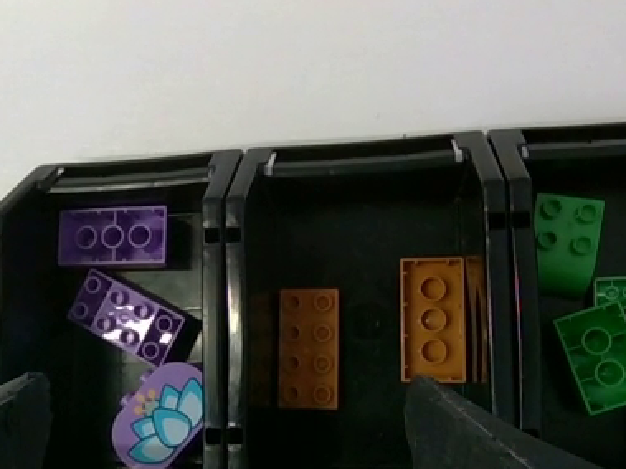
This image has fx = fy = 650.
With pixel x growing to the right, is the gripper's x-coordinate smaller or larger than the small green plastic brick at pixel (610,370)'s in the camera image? smaller
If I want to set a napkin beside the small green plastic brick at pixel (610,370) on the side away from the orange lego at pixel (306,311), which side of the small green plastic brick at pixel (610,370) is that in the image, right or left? right
